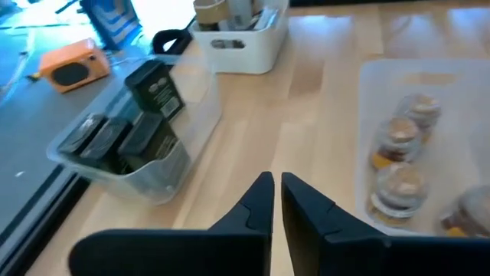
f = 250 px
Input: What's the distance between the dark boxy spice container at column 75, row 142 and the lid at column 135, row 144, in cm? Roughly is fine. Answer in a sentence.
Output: The Euclidean distance from the dark boxy spice container at column 75, row 142 to the lid at column 135, row 144 measures 8 cm.
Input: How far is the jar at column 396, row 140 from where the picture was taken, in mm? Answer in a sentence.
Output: In this image, the depth of the jar at column 396, row 140 is roughly 232 mm.
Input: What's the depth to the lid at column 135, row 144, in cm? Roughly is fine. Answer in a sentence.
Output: The lid at column 135, row 144 appears at a camera distance of 25 cm.
